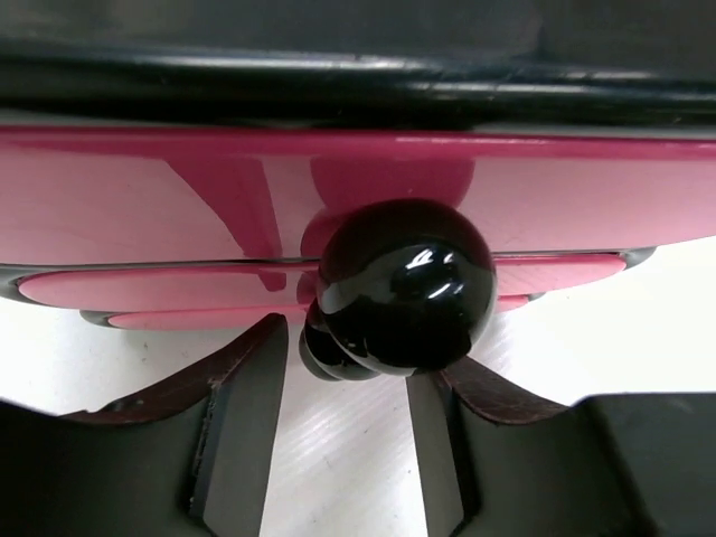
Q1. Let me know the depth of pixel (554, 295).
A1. around 24.7 cm

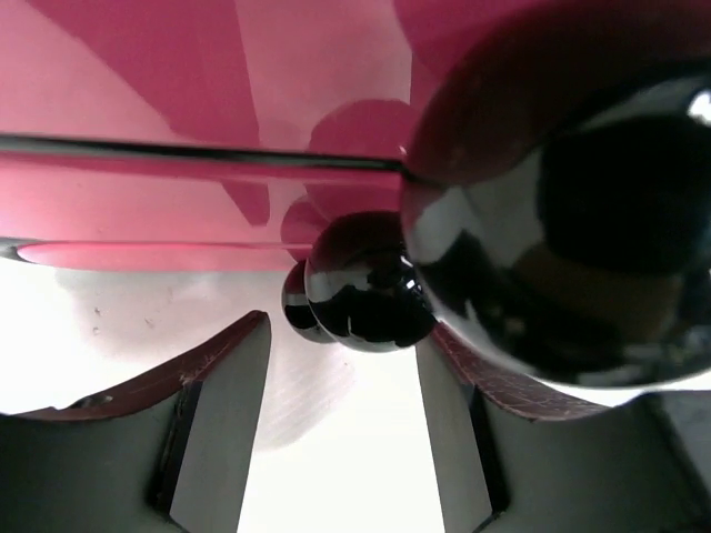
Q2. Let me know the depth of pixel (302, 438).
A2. around 17.1 cm

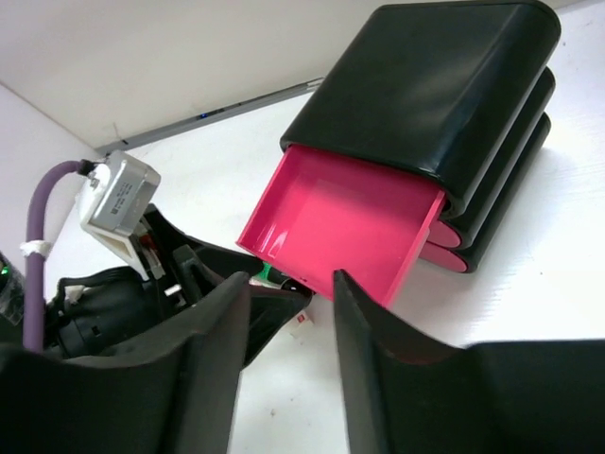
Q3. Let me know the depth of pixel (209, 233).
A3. around 62.0 cm

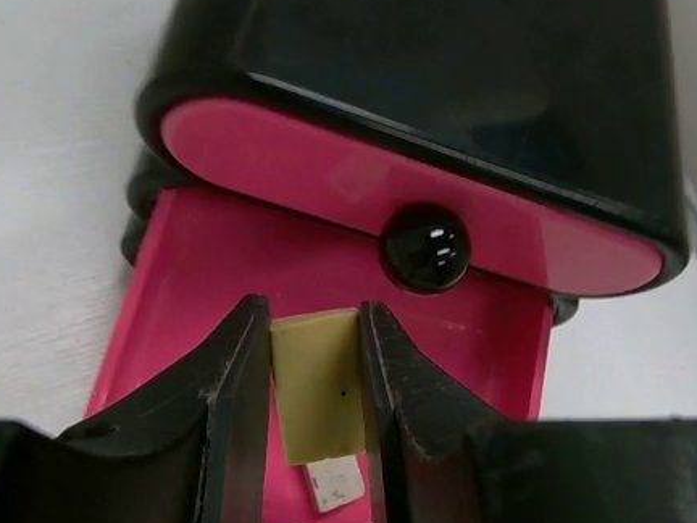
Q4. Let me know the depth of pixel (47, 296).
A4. around 30.0 cm

